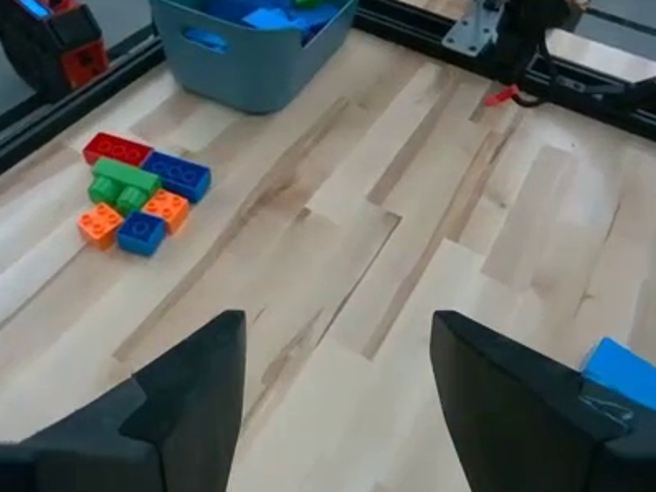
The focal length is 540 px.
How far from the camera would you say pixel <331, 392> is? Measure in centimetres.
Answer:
The depth is 41.5 centimetres.
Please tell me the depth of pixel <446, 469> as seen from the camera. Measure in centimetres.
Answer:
Looks like 39.0 centimetres.
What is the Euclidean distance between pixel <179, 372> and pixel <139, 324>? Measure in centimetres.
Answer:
Roughly 38.2 centimetres.
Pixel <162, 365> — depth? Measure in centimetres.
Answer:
Estimated at 7.8 centimetres.
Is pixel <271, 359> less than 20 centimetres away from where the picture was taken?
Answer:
no
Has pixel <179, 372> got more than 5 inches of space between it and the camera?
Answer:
no
